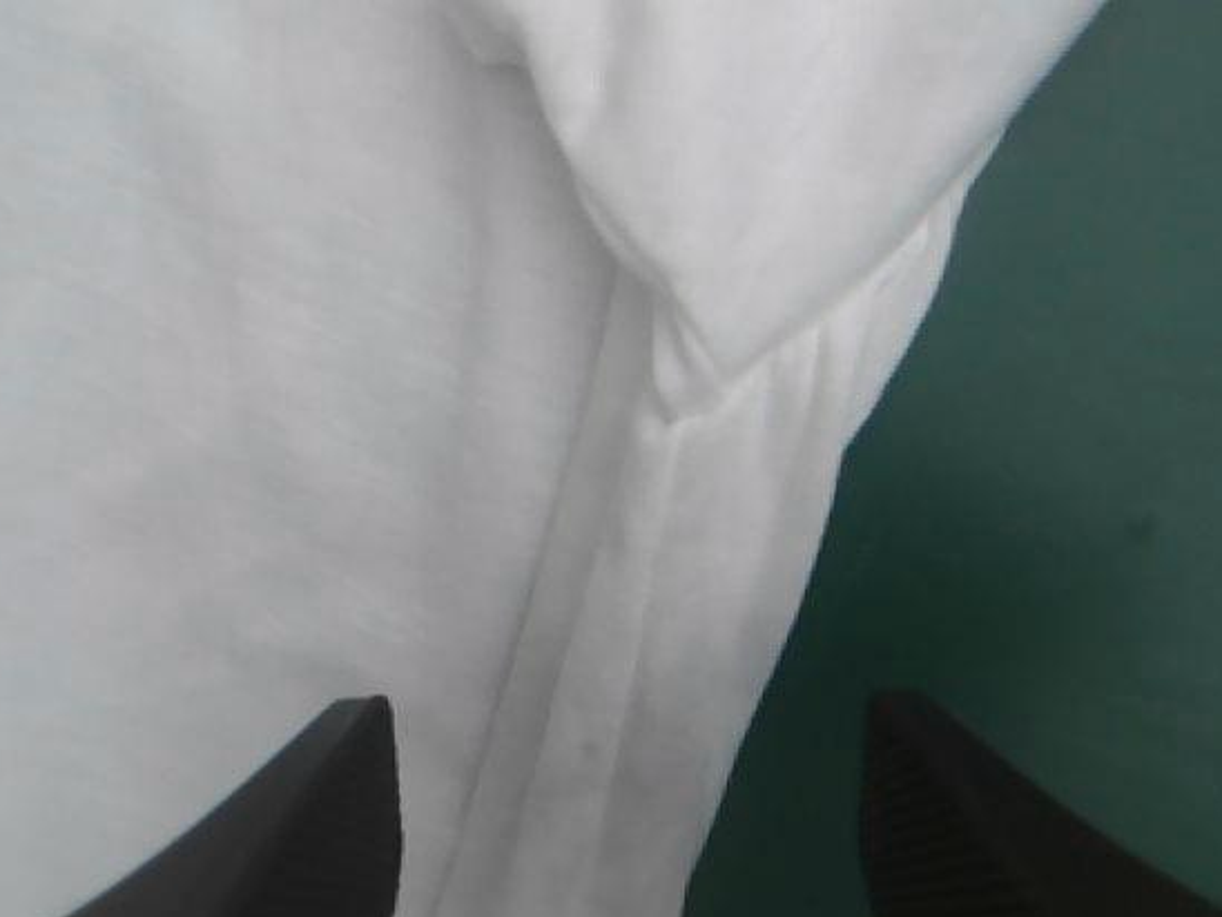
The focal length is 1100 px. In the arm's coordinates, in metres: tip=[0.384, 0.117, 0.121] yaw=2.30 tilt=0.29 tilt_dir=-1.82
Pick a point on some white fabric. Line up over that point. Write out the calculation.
White fabric: at (420, 351)
Where the gripper would land: (650, 688)
Gap right in the picture ≈ -0.037 m
Gap up in the picture ≈ 0.045 m
Picture right, in the arm's axes = (cos(yaw), sin(yaw)) = (cos(2.30), sin(2.30)) = (-0.666, 0.746)
Picture up, in the arm's axes = (-sin(yaw), cos(yaw)) = (-0.746, -0.666)
Move = gap right × picture right + gap up × picture up = -0.037 × (-0.666, 0.746) + 0.045 × (-0.746, -0.666) = (-0.009, -0.058) m
New position = tip + move = (0.384, 0.117) + (-0.009, -0.058) = (0.375, 0.059) m
Distance to move = √((-0.009)² + (-0.058)²) = 0.059 m
Lined up already (within 0.02 m)? 0.059 ≥ 0.02, so no
